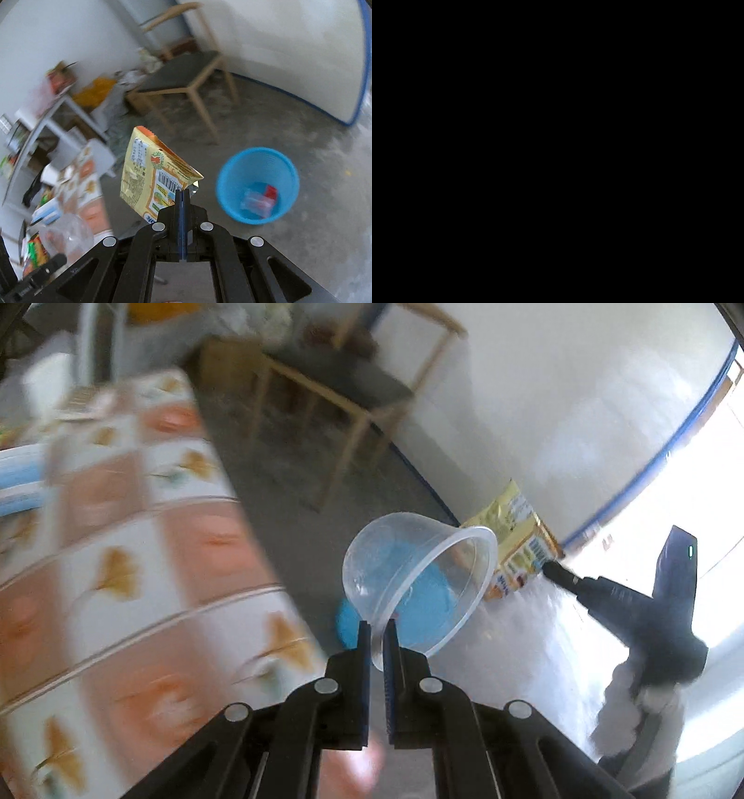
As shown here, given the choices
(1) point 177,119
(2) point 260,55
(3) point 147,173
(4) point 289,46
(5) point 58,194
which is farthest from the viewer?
(1) point 177,119

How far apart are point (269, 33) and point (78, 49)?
1.97m

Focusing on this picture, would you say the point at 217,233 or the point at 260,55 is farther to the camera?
the point at 260,55

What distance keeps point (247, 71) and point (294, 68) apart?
1.421 feet

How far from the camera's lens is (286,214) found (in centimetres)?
48.3

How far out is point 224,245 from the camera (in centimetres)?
6.2

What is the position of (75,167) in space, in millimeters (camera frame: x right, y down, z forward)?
(-390, 54, 462)

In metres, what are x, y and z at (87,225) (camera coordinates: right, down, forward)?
(-0.209, 0.154, 0.261)

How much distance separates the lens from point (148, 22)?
42.37 inches

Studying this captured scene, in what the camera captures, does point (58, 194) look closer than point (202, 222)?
No

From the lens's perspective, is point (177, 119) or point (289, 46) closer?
point (289, 46)

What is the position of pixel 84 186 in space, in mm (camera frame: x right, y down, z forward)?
(-275, 93, 357)

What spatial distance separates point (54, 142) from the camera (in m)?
1.44

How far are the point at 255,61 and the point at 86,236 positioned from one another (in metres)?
1.19

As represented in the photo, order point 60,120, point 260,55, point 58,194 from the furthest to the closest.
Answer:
point 60,120
point 260,55
point 58,194

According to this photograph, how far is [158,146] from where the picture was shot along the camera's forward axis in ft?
0.45

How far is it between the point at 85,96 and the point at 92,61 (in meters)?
0.55

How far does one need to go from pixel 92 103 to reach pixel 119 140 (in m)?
0.70

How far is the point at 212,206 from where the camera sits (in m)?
0.65

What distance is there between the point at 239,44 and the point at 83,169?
112.6cm

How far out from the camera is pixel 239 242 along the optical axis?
69 mm

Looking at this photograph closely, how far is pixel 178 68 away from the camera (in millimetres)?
701

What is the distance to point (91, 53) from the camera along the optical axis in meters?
1.40
